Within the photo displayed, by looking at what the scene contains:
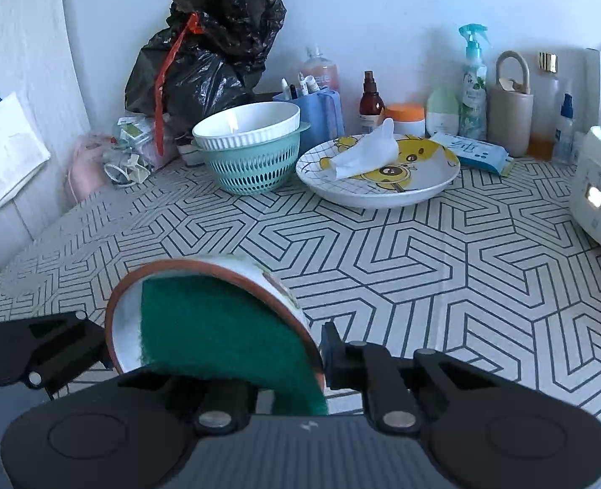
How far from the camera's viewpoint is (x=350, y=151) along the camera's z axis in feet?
1.351

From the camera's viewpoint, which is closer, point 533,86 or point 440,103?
point 533,86

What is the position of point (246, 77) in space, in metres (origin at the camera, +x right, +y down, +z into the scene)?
(-0.097, -0.295, 0.495)

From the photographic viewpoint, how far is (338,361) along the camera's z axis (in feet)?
0.294

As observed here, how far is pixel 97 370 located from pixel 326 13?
2.030ft

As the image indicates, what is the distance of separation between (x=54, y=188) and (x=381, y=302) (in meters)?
1.041

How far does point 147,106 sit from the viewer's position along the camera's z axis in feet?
1.764

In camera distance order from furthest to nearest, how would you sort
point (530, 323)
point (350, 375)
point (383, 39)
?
point (383, 39) > point (530, 323) > point (350, 375)

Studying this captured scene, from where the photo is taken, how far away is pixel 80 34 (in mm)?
663

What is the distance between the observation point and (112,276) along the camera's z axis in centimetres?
32.9

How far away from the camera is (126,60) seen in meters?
0.685

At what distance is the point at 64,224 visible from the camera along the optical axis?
0.511 m

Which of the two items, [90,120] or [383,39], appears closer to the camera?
[383,39]

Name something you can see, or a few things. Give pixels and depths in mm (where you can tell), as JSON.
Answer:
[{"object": "cartoon plate", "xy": [390, 189]}, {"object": "mint colander", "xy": [255, 164], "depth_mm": 365}, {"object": "tissue", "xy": [365, 154], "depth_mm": 399}, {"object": "white ribbed dish", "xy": [247, 123], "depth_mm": 442}]

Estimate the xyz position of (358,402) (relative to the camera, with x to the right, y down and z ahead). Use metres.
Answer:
(0.035, 0.096, 0.172)

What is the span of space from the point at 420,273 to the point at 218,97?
433mm

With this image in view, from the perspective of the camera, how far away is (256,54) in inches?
18.99

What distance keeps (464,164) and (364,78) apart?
0.235m
